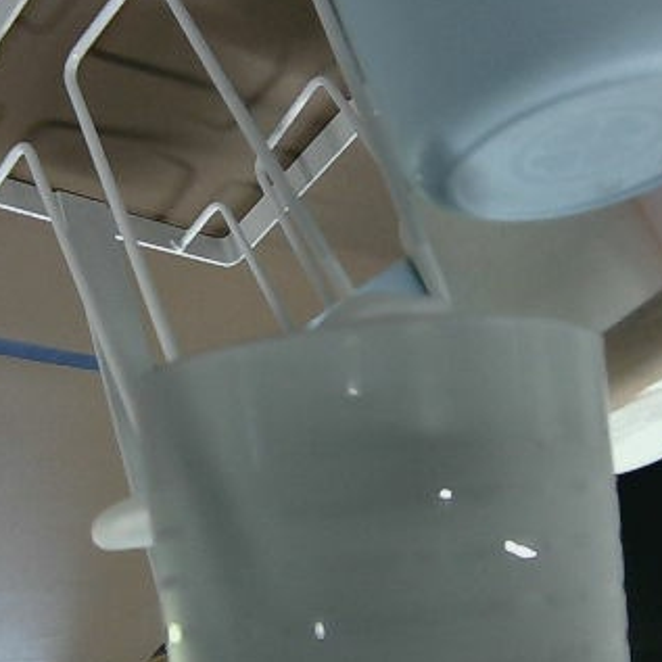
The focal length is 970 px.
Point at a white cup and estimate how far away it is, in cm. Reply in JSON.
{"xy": [387, 554], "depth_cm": 10.9}
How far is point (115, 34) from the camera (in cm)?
29.5
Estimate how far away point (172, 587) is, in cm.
12.5
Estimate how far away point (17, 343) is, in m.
0.40
